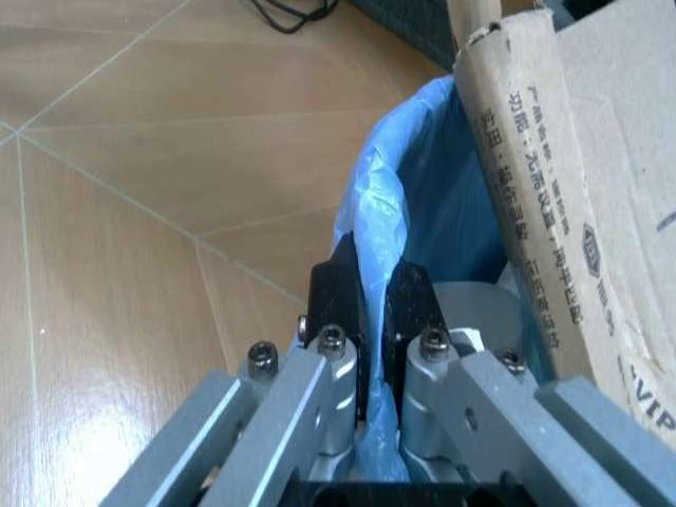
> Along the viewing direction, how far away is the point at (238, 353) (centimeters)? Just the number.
32.1
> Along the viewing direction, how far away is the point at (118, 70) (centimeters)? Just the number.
42.9
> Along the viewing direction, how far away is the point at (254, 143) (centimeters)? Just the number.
45.3
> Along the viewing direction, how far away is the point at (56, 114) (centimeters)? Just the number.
37.0
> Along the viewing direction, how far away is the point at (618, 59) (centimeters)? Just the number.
12.1
